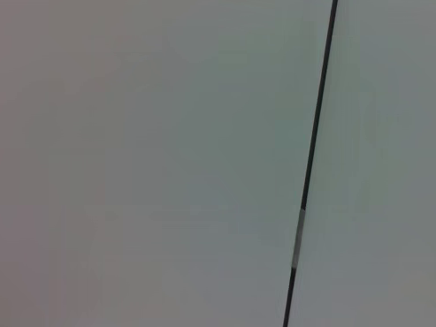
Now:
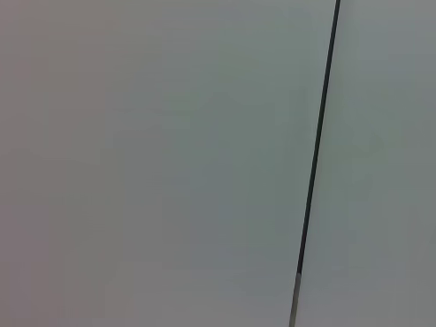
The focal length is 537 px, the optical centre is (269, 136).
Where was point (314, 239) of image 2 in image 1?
[319, 171]
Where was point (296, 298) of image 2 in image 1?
[299, 234]
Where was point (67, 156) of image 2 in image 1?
[40, 76]
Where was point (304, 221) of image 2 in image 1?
[309, 151]
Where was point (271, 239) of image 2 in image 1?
[271, 170]
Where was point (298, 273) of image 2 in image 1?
[302, 209]
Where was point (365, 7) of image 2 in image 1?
out of view
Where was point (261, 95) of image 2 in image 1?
[261, 8]
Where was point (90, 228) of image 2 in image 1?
[69, 157]
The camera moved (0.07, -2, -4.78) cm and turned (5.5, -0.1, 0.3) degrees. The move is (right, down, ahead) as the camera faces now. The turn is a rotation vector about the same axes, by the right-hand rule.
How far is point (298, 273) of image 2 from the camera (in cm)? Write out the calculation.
In image 1: (302, 209)
Lens distortion: small
With the camera's turn undone = (302, 209) rotated by (-5.5, 0.1, -0.3) degrees = (304, 262)
Parallax in y = 262 - 273 = -11 px
Pixels from centre = 262 - 136 = 126 px
Depth = (focal length * move down - pixels from centre * move ahead) / parallax = (537 * (-2) - 126 * (-4.78)) / (-11) = (-1074 - (-602.28)) / (-11) = -471.72 / (-11) = 42.9 cm
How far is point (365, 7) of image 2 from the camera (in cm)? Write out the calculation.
In image 1: out of view, so can't triangulate
Depth by eye ~ 44.4 cm
